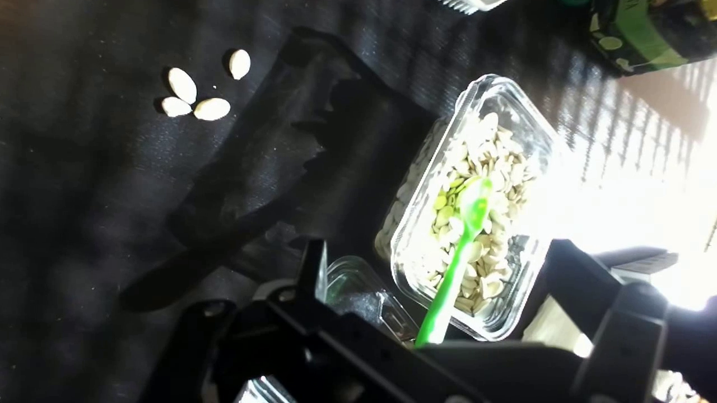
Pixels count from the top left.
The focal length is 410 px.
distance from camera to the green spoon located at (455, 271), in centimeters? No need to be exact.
Estimated at 30 cm.

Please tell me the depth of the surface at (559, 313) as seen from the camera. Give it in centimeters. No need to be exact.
Roughly 39 cm.

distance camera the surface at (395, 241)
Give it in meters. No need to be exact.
I'd estimate 0.30 m.

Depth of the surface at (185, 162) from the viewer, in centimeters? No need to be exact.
Estimated at 26 cm.

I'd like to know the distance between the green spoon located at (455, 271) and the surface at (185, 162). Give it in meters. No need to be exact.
Estimated: 0.20 m.

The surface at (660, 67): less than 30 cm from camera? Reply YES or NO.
NO.

